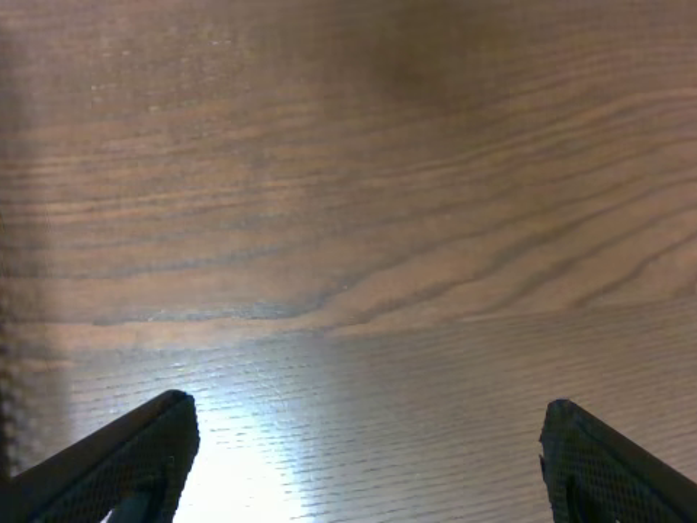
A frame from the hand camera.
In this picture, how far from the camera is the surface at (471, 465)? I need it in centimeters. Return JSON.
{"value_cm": 27.4}

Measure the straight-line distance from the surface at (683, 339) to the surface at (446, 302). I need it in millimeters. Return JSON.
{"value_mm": 148}

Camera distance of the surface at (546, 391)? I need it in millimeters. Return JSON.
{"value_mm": 273}

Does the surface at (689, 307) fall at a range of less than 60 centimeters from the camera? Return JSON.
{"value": true}

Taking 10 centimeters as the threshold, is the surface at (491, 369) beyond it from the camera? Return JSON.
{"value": true}

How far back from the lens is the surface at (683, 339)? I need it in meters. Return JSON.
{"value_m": 0.275}

